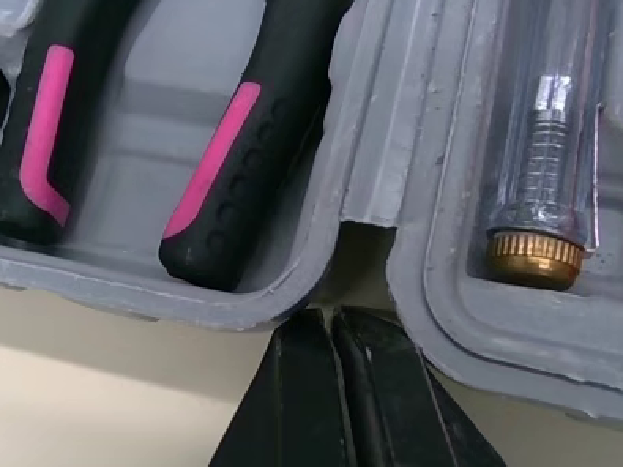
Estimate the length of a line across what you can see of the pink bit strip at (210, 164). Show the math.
Physical span ≈ 2.7 cm
Opposite edges: (174, 235), (253, 84)
Span in the image = sqrt((253 - 174)^2 + (235 - 84)^2) = 170 px
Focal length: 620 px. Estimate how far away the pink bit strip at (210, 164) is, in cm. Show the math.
Distance = focal length * physical span / span in the image = 620 * 2.7 / 170 = 9.8 cm
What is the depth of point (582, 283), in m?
0.094
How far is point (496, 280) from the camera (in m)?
0.087
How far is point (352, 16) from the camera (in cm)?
9.9
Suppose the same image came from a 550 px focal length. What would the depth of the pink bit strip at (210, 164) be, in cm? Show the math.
Distance = focal length * physical span / span in the image = 550 * 2.7 / 170 = 8.7 cm
